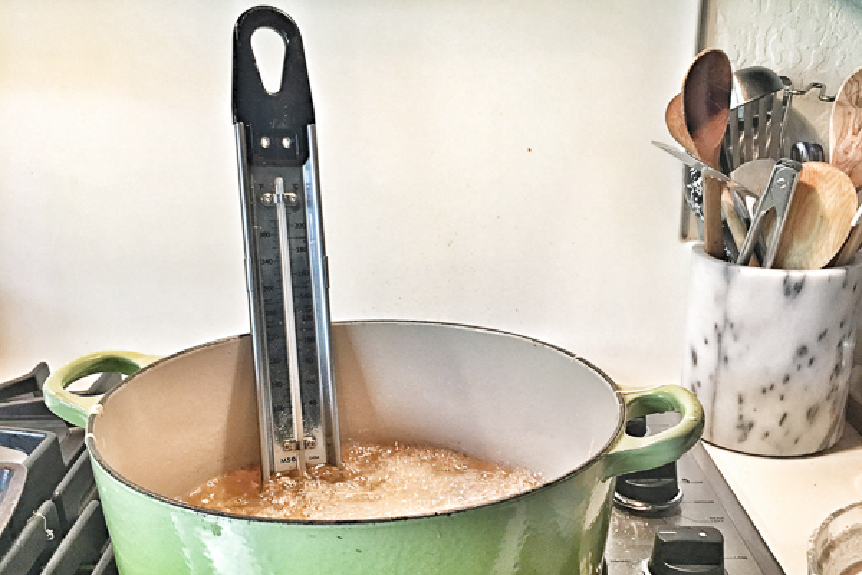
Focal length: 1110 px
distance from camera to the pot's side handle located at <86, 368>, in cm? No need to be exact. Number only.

67

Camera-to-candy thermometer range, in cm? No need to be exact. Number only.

66

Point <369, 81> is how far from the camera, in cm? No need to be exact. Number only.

85

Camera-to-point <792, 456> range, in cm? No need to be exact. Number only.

80

